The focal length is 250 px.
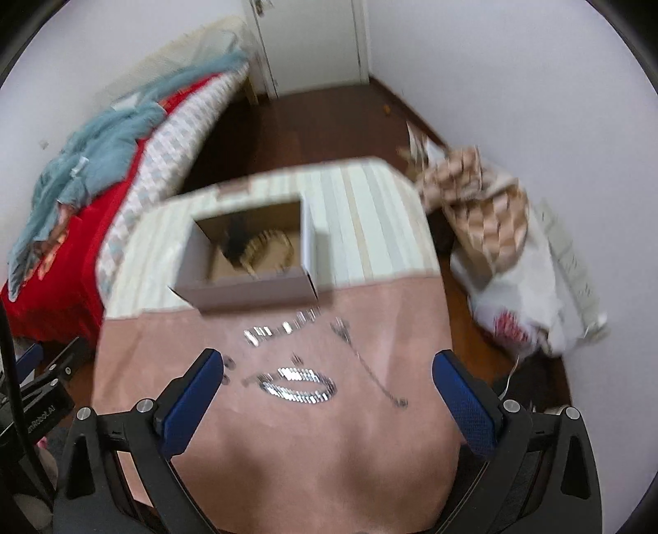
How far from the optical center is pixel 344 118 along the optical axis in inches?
56.26

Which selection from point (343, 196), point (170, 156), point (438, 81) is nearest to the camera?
point (343, 196)

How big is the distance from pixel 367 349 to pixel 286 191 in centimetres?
30.5

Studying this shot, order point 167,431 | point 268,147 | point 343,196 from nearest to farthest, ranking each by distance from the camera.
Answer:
point 167,431, point 343,196, point 268,147

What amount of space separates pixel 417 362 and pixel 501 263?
0.49 meters

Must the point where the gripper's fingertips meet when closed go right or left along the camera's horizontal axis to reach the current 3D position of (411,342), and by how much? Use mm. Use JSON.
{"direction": "right", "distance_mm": 98}

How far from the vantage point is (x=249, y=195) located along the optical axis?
44.3 centimetres

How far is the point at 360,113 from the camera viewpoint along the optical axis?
1.45 metres

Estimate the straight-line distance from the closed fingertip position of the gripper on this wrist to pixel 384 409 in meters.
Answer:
0.17

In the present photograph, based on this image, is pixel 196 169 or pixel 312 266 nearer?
pixel 312 266

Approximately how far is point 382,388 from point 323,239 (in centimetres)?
22.0

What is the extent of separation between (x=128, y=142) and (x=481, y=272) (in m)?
1.15

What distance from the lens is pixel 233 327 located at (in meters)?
0.32

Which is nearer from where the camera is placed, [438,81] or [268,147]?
[438,81]

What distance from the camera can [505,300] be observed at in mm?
557

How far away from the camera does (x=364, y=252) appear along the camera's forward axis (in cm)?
34.9

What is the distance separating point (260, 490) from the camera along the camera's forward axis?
8.26 inches

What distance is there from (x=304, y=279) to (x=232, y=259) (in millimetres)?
146

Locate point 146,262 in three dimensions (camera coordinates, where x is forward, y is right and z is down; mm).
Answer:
(403, -351, -33)

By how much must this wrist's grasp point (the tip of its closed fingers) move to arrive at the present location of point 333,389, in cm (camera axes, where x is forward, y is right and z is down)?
(13.6, 0.6, 8.7)

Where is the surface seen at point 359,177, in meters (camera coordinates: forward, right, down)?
(0.421, 0.057, -0.180)

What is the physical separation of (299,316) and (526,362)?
73.0 centimetres

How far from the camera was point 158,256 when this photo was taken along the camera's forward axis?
0.40 m

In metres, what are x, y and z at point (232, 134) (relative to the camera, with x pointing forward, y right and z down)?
(1.534, -0.686, -1.056)

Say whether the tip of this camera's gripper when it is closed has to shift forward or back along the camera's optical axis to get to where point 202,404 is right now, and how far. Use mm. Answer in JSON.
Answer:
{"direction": "back", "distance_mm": 49}

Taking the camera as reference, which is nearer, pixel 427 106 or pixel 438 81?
pixel 438 81

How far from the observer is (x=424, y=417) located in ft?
0.77
